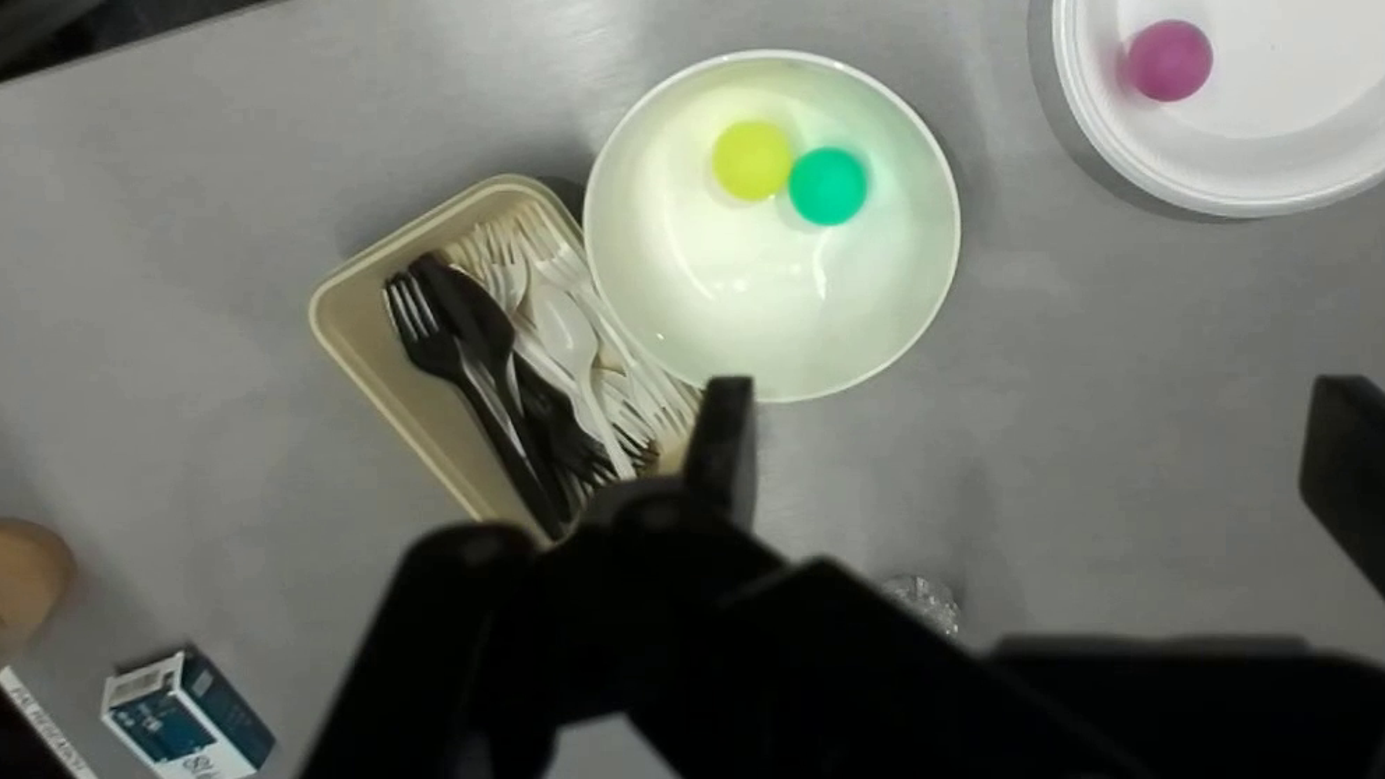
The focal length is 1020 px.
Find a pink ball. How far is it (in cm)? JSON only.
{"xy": [1172, 62], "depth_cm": 48.9}
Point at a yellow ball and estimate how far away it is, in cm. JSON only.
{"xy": [751, 161], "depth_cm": 50.3}
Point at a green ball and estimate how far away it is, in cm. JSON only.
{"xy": [828, 189], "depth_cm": 50.5}
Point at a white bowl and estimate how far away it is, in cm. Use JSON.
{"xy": [768, 318], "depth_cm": 54.8}
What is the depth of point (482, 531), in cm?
11.0
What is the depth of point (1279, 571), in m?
0.664
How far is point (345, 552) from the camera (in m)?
0.642
